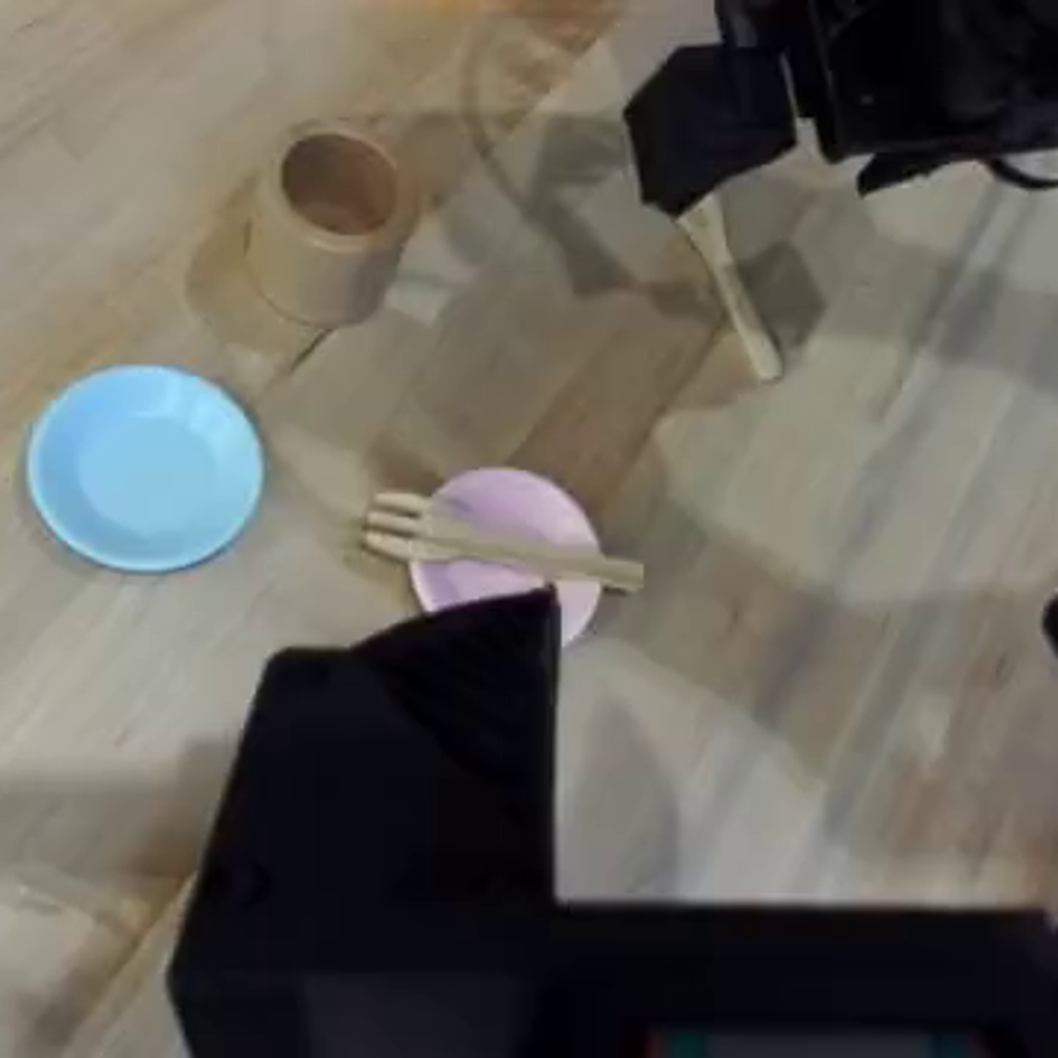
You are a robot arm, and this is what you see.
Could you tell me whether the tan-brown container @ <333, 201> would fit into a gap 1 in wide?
Nope

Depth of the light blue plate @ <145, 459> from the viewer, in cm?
Maybe 39.5 cm.

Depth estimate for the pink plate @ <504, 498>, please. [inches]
It's 17.1 in away.

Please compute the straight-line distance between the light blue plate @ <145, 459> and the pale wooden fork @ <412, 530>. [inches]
Roughly 4.0 in.

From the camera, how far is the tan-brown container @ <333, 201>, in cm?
I'd estimate 43.0 cm.

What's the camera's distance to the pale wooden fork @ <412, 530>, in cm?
40.7 cm or so.

